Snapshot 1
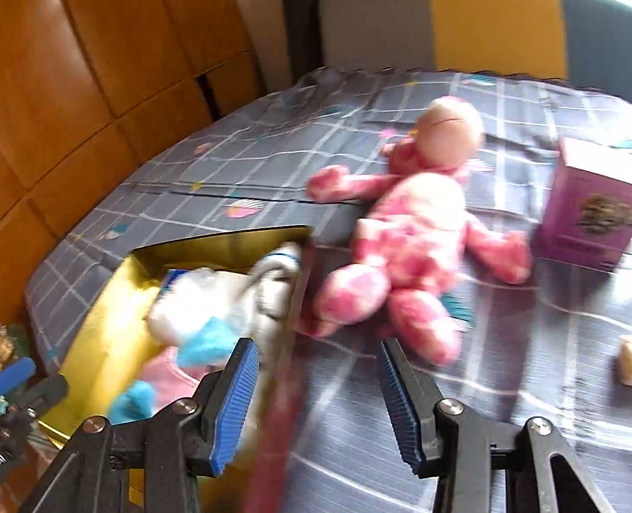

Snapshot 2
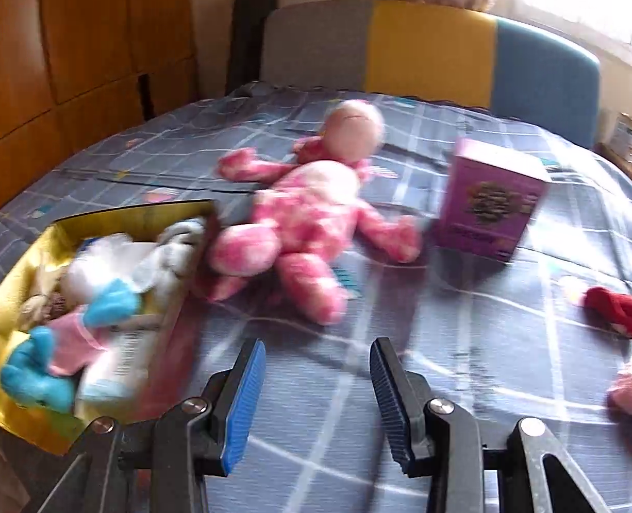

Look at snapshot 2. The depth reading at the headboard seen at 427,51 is 73.6 cm.
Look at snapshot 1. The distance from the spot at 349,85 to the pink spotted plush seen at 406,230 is 68.9 cm.
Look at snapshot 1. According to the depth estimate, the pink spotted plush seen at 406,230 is 23.5 cm from the camera.
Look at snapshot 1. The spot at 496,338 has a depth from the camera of 23.1 cm.
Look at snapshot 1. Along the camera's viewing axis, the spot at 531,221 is 30.4 cm out.
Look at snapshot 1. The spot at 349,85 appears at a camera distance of 76.5 cm.
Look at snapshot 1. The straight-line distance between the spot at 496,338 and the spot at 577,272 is 13.4 cm.
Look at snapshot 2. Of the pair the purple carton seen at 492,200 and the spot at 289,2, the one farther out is the spot at 289,2.
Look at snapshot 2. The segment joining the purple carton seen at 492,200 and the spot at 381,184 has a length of 19.3 cm.
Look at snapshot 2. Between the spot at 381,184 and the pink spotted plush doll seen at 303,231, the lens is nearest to the pink spotted plush doll seen at 303,231.
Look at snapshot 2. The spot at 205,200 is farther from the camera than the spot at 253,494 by 16.0 cm.
